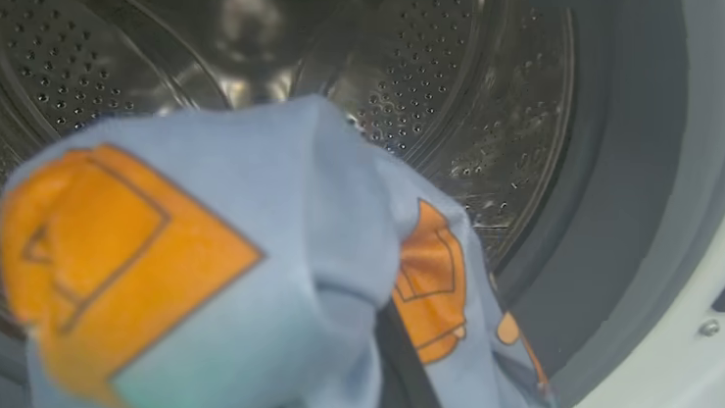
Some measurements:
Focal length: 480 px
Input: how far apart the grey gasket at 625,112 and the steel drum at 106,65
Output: 42.4 centimetres
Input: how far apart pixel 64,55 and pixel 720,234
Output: 48.4 centimetres
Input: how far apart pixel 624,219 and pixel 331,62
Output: 33.4 centimetres
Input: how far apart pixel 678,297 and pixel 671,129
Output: 8.3 centimetres
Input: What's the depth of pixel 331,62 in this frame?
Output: 45.9 centimetres
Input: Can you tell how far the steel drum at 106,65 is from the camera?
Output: 42.5 centimetres
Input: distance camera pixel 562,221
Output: 21.3 centimetres
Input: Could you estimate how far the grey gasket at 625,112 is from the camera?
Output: 16.9 centimetres
